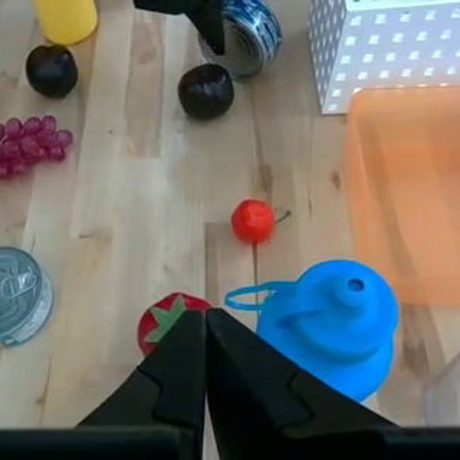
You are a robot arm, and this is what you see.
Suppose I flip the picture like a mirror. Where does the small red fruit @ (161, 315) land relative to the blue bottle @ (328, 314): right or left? right
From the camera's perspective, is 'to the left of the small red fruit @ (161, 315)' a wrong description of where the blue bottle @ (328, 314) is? yes
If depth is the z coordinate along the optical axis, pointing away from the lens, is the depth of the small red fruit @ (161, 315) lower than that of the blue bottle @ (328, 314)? no
